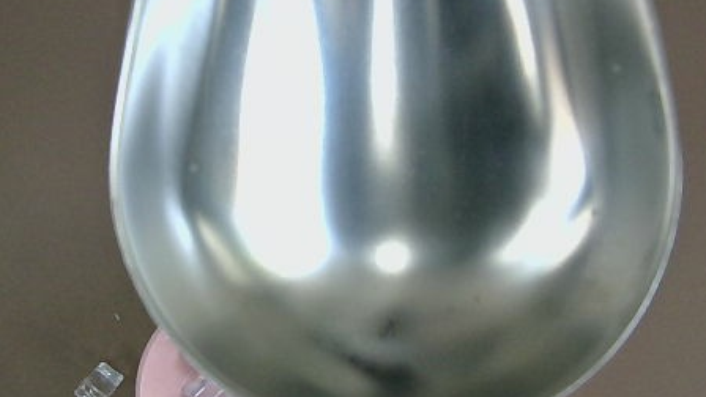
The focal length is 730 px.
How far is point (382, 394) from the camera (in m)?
0.128
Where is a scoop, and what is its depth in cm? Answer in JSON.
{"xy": [394, 169], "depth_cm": 14.1}
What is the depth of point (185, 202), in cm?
14.3
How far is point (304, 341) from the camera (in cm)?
13.4
